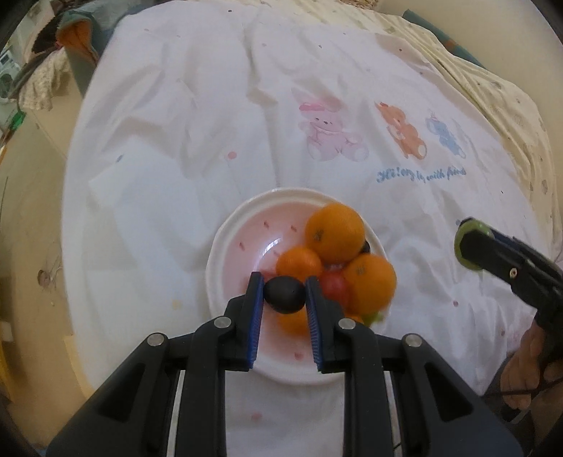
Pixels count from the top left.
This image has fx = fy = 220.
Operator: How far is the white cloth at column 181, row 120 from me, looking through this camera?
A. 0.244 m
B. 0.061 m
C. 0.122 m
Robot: A.
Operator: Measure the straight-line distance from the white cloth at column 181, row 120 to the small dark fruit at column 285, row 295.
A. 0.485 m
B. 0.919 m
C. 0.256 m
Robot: C.
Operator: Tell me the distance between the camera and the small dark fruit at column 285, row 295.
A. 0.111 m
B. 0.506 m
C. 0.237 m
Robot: A.
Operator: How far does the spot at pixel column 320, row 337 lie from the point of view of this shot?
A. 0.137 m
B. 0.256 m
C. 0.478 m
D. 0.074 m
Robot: D.
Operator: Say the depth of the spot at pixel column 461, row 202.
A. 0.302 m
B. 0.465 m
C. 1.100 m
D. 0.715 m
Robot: A.
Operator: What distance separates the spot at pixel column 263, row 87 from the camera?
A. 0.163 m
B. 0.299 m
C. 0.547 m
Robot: B.
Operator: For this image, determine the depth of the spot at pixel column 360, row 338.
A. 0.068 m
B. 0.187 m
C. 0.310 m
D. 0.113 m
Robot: A.
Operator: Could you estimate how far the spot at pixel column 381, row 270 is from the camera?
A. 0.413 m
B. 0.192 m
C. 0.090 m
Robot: B.
